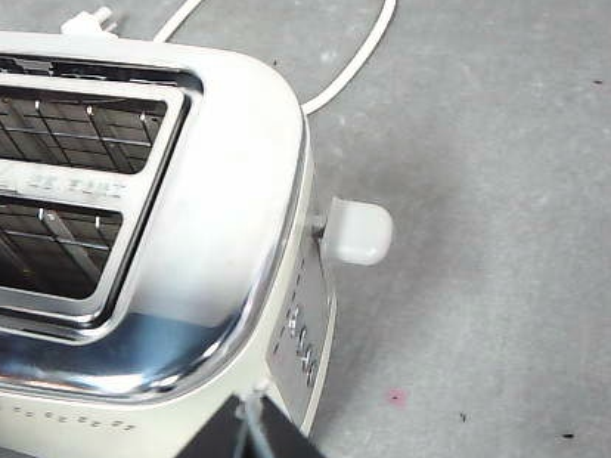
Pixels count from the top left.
1. Quick one: left or right to back the gripper off from the toaster?
Right
2. If the white lever knob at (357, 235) were picked up and set down at the toaster, which way would it have moved across the image: left or right?
Left
3. Would a 32 centimeters forward shift leave the gripper's fingertips short of the toaster?
Nope
